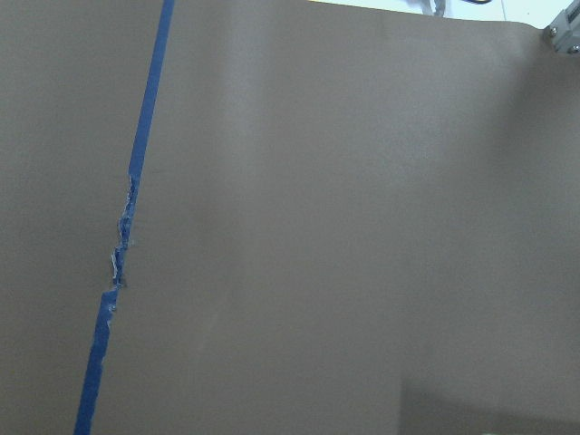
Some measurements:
(1) Which is further into the scene, point (152, 240) or point (391, 148)?
Solution: point (391, 148)
(2) is the camera less than 6 inches away from point (40, 322)
Solution: no
(3) Please tell me the depth of point (31, 163) as seen from the camera. Use inches.
Solution: 12.4
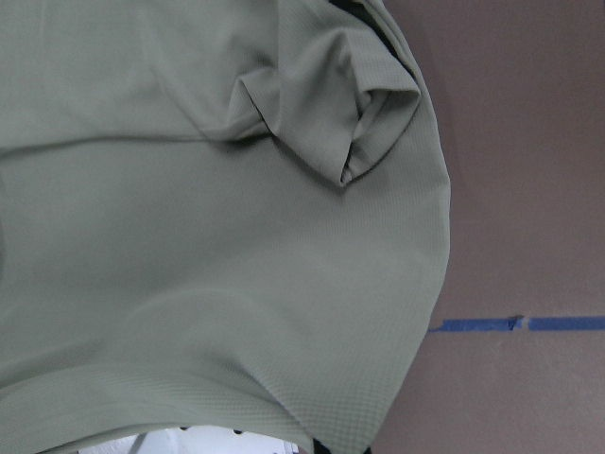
(4) Which is further into the scene, point (486, 333) or point (160, 233)?
Solution: point (160, 233)
(5) is the camera less than 30 inches away from point (363, 21)
Solution: yes
(6) Please tell me the depth of point (506, 357) as seen from the camera. Use inches.
Solution: 13.0
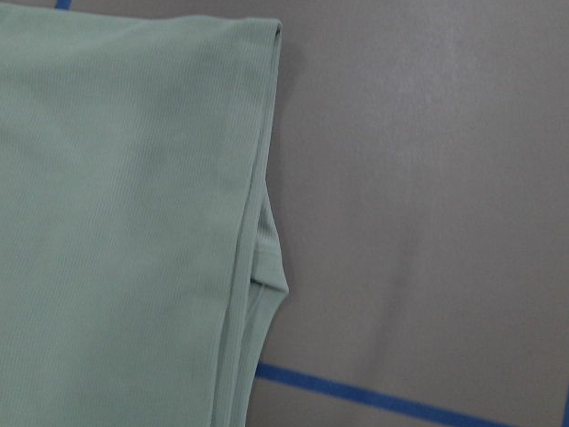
(7) is the camera less than 8 inches away from point (395, 421)
Solution: no
(8) Please tell me the depth of point (5, 331) as seen from the camera. Use inches.
Solution: 10.6
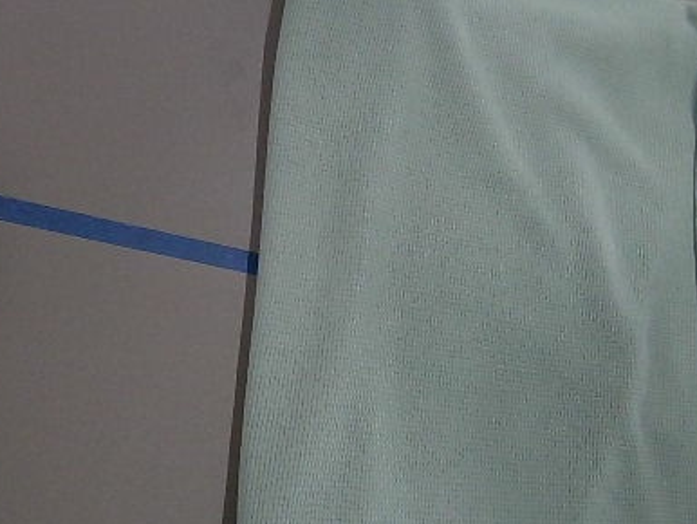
(9) is the camera less than 5.8 inches away from point (6, 253)
Solution: no
(10) Please tell me the depth of point (609, 450) as seen from the camera. Use inches.
Solution: 16.3
